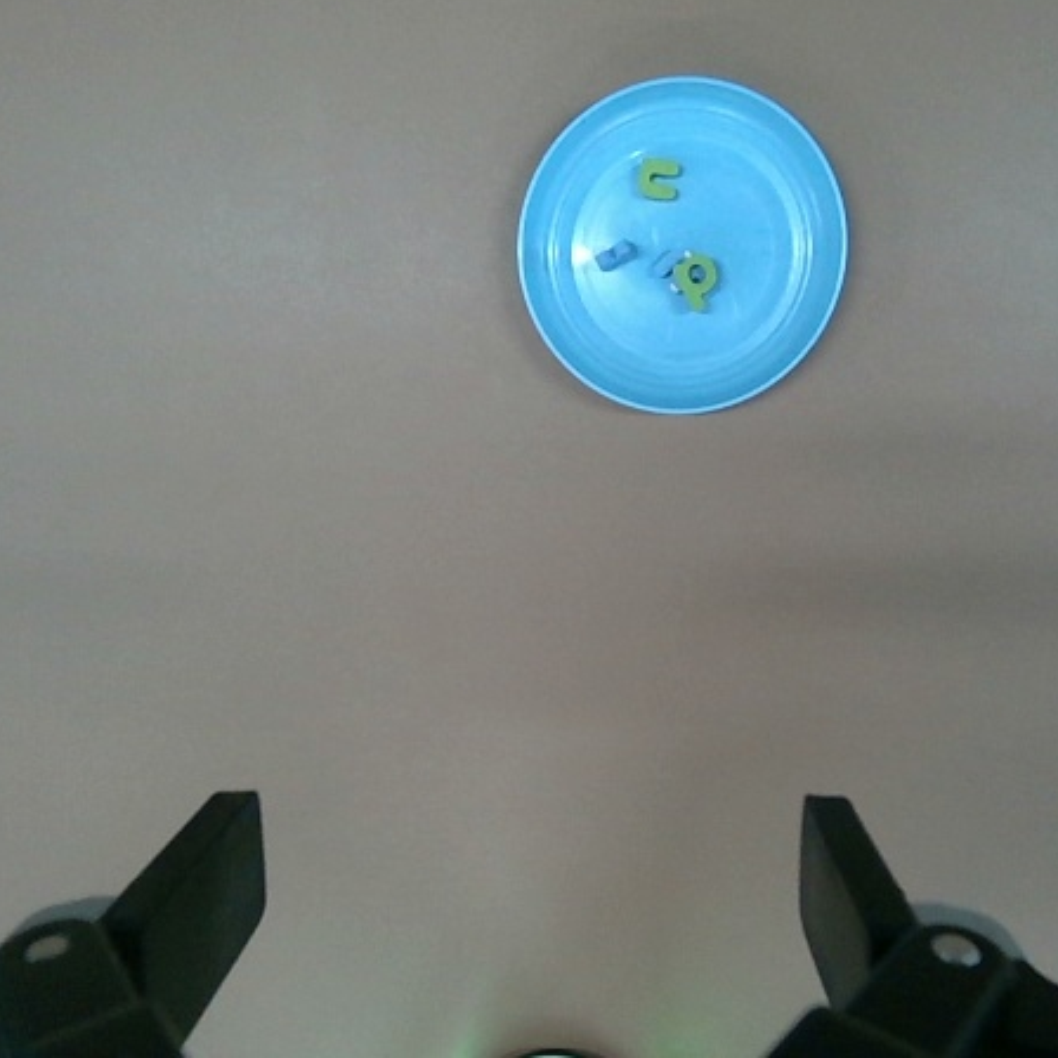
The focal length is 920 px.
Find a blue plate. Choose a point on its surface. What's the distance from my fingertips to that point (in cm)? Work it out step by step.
Where the fingertips would meet: pixel (531, 847), depth ≈ 16.4 cm
Blue plate: pixel (683, 225), depth ≈ 57.2 cm
Forward = object depth - fingertip depth = 57.2 - 16.4 = 40.8 cm
Right of the fingertips ≈ 7.0 cm
Down from the fingertips ≈ -23.5 cm
Distance = sqrt(forward^2 + right^2 + down^2) = sqrt(40.8^2 + 7.0^2 + (-23.5)^2) = 47.6 cm
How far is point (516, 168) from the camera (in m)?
0.577
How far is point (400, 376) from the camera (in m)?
0.606
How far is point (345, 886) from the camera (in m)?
0.678
